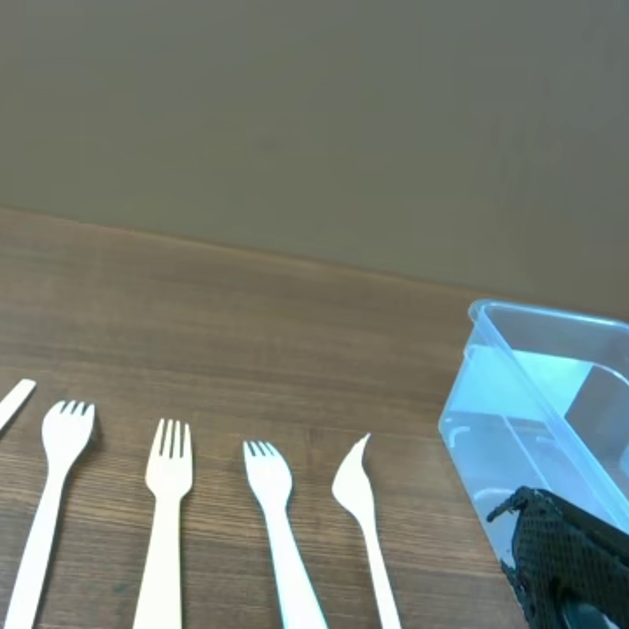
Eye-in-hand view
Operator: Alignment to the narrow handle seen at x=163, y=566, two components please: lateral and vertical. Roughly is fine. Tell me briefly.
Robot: That's 40 mm to the left and 156 mm down.
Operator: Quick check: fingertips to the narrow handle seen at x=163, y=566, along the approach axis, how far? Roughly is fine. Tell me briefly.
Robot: Around 120 mm forward.
